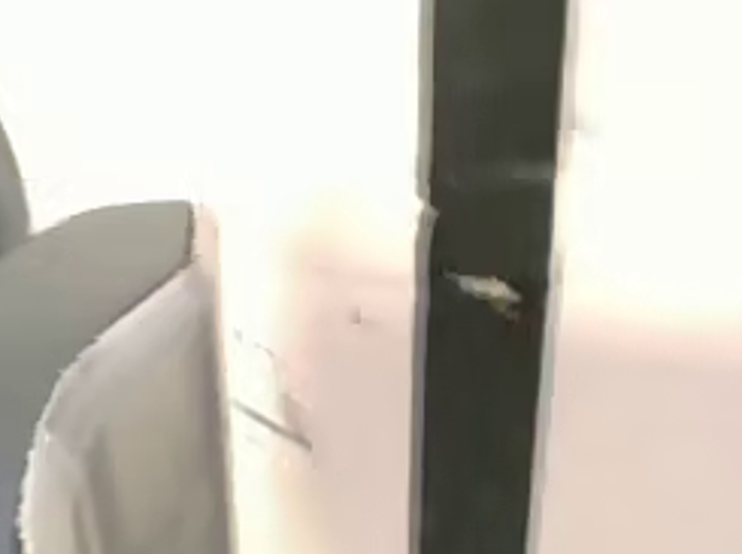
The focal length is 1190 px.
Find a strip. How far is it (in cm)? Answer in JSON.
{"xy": [492, 143], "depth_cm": 17.2}
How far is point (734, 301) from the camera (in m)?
0.173
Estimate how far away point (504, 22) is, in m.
0.164
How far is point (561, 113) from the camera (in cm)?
16.8
